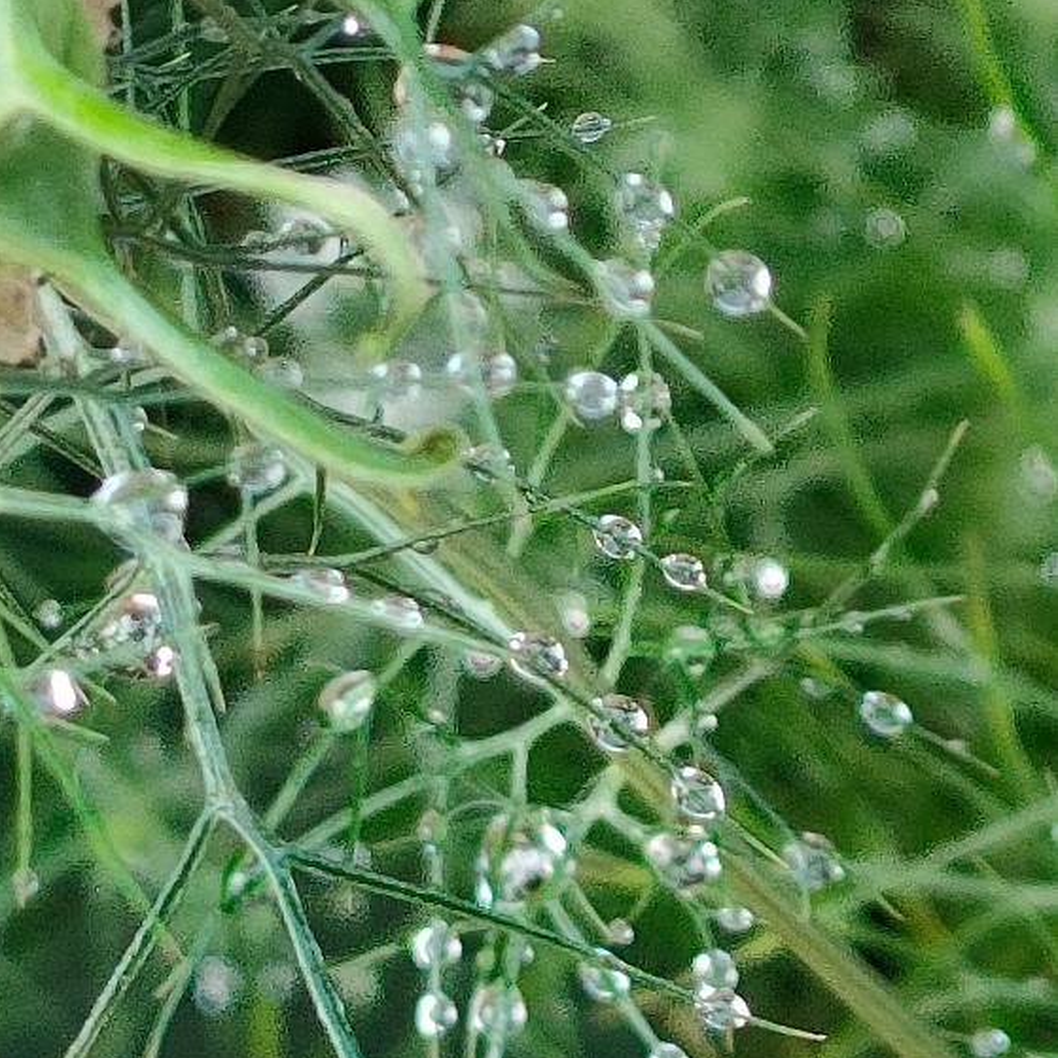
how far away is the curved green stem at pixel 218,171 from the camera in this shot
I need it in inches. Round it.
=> Depth: 2in.
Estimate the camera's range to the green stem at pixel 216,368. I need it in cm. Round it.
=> I'd estimate 6cm.
